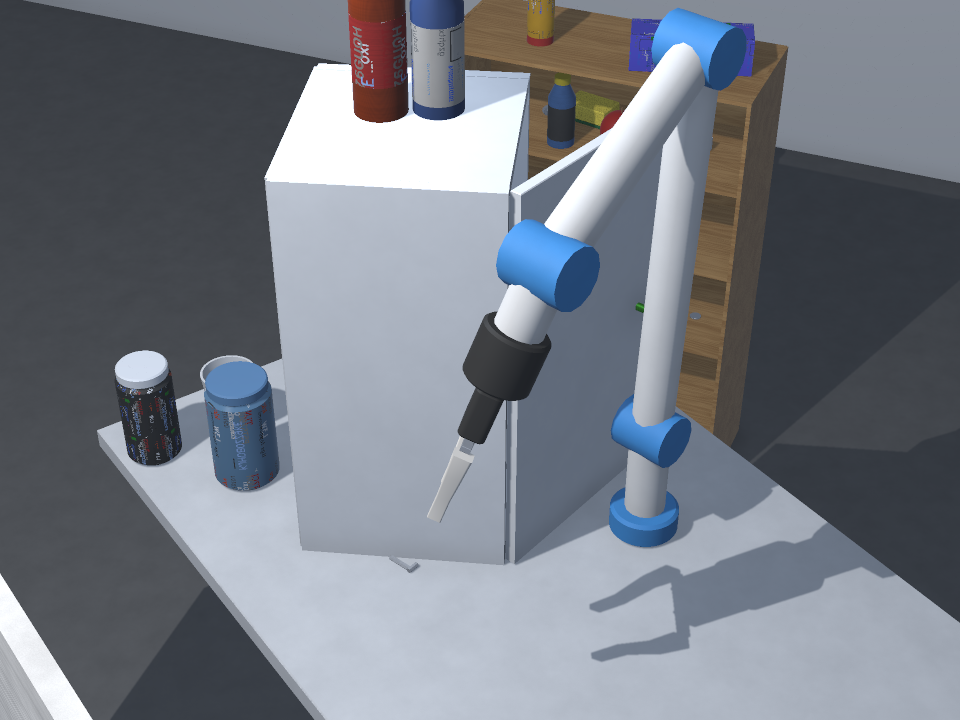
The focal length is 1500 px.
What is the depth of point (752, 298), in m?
3.058
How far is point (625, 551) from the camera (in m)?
1.815
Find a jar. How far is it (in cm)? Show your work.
Pixel: (148, 408)
Opposite edges: (139, 351), (156, 464)
Apparent size = sqrt((156 - 139)**2 + (464 - 351)**2) = 114 px
Real size ~ 15.0 cm
Depth = focal length * real size / apparent size = 1500 * 15.0 / 114 = 197.4 cm
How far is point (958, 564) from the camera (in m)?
2.960
